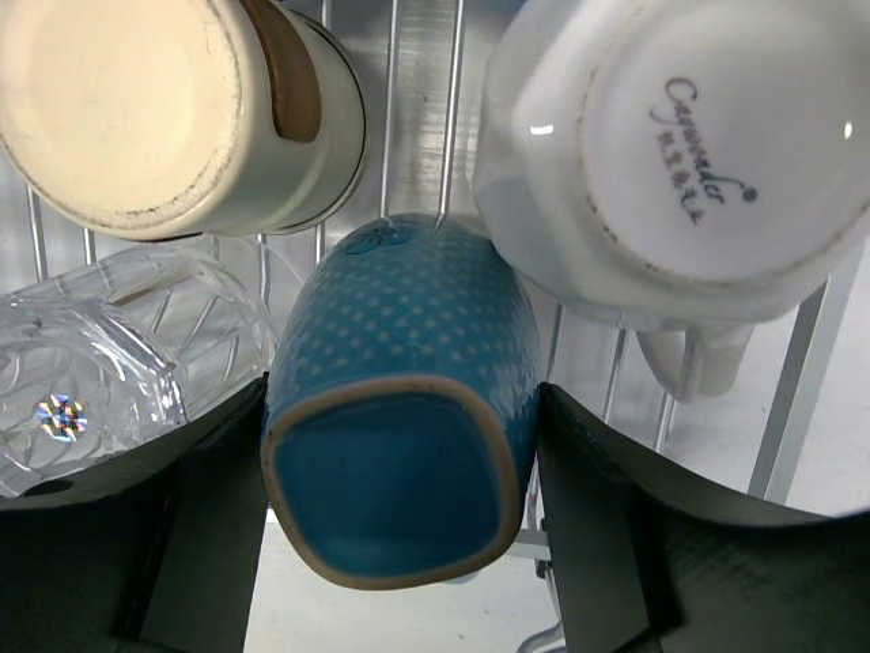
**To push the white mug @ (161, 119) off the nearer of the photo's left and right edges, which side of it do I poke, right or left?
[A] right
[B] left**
[A]

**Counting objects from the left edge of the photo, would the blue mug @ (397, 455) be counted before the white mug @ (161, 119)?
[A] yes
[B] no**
[B]

